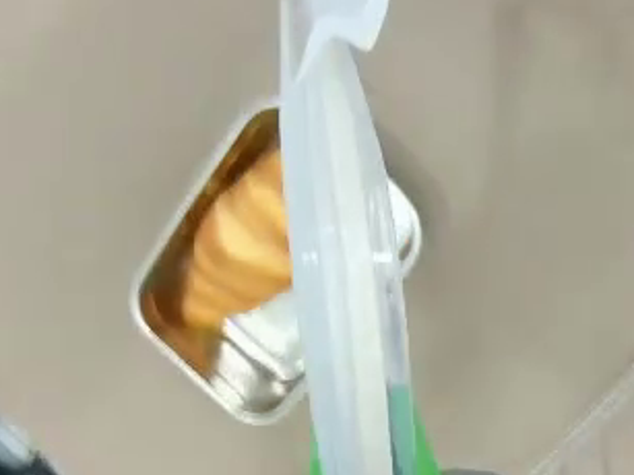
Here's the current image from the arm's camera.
is the spot at column 577, row 36 more distant from the lens than the spot at column 240, row 118
no
closer one? the spot at column 465, row 252 / the spot at column 222, row 428
the spot at column 465, row 252
Based on this photo, what's the distance between the spot at column 222, row 428 and the spot at column 203, row 104?
23.7 cm
How far off is the spot at column 265, row 471 from whoever took this picture?
54.5 cm
Determine the distance from the spot at column 577, row 36 to the spot at column 290, row 469.
35.8 cm
depth from camera for the spot at column 290, row 469
53.7 cm
How far does the spot at column 240, row 118 sit from the spot at column 465, row 252?
17.0 cm
